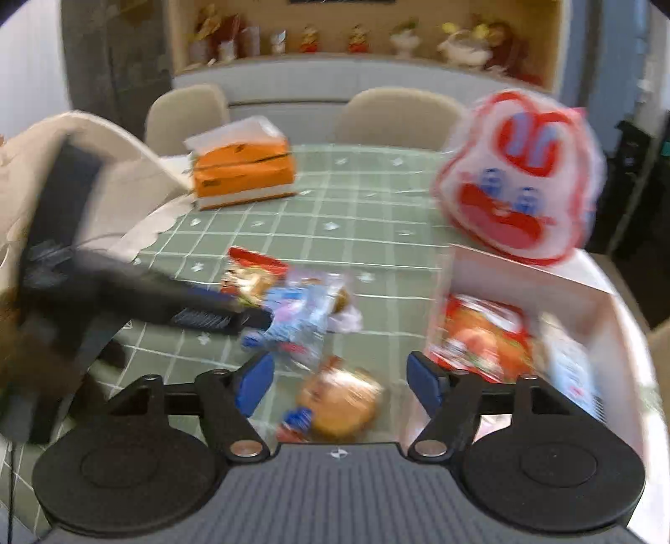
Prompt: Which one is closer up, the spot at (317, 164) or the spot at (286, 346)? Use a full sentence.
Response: Of the spot at (317, 164) and the spot at (286, 346), nearest the camera position is the spot at (286, 346).

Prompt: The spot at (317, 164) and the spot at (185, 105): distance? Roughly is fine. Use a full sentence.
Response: A string stretched from the spot at (317, 164) to the spot at (185, 105) would measure 93 centimetres.

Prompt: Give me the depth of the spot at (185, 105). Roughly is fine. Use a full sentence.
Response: The spot at (185, 105) lies at roughly 103 centimetres from the camera.

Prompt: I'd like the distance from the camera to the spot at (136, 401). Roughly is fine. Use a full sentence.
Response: The picture puts the spot at (136, 401) at a depth of 7 centimetres.

